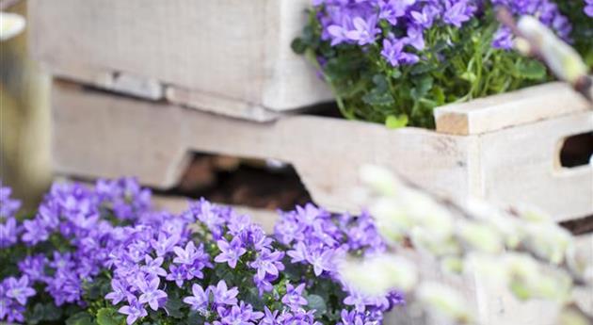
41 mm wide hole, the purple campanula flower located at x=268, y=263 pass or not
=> yes
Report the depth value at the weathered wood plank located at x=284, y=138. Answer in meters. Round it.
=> Roughly 1.29 m from the viewpoint.
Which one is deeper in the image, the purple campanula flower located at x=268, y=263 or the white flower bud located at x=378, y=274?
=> Looks like the purple campanula flower.
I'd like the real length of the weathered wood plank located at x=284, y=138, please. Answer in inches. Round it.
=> close to 15 in
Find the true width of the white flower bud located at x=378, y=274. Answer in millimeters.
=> The white flower bud located at x=378, y=274: about 19 mm.
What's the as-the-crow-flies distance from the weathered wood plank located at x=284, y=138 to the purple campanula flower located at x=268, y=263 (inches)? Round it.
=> Estimated: 10 in.
